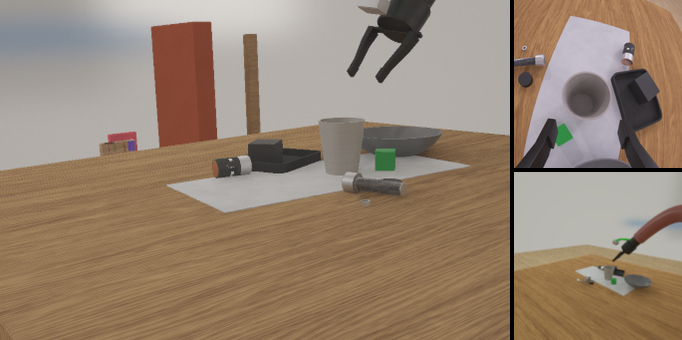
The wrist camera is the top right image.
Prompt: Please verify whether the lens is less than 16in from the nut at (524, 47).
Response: Yes

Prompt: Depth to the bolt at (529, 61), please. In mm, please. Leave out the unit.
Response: 247

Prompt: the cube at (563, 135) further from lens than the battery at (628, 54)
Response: No

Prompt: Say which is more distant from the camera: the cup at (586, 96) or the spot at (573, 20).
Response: spot at (573, 20)

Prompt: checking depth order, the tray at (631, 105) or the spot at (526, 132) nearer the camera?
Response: spot at (526, 132)

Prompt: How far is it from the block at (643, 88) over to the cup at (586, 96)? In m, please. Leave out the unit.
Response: 0.132

